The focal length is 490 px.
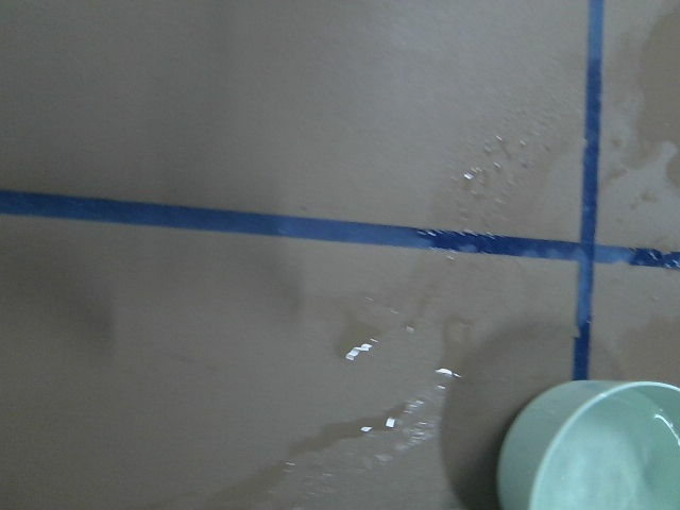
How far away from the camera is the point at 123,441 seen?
214mm

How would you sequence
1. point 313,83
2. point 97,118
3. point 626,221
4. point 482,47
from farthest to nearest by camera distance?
point 626,221 > point 482,47 > point 313,83 > point 97,118

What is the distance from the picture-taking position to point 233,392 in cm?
22.5

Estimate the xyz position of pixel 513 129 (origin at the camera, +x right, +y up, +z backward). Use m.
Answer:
(0.090, 0.067, -0.256)

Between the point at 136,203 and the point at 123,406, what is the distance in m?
0.088

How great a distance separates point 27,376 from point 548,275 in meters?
0.251

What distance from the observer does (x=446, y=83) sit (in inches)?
9.69

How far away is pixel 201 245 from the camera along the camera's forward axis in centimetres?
22.0

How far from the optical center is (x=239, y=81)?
0.728 ft

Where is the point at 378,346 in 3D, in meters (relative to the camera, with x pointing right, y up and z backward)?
(0.019, -0.044, -0.242)

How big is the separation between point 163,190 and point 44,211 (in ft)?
0.157

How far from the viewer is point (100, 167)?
0.686ft

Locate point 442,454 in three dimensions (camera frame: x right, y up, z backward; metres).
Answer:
(0.052, -0.100, -0.251)

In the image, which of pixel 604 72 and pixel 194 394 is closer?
pixel 194 394

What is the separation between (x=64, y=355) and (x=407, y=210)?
0.166 meters

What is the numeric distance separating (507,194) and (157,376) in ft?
0.627

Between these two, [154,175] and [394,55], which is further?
[394,55]

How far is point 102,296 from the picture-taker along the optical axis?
0.211 m

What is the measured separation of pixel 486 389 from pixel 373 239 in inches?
3.89

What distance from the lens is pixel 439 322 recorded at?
0.816 feet

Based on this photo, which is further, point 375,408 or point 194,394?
point 375,408

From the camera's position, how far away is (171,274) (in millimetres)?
217

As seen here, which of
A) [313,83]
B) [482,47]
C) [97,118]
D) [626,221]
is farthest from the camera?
[626,221]
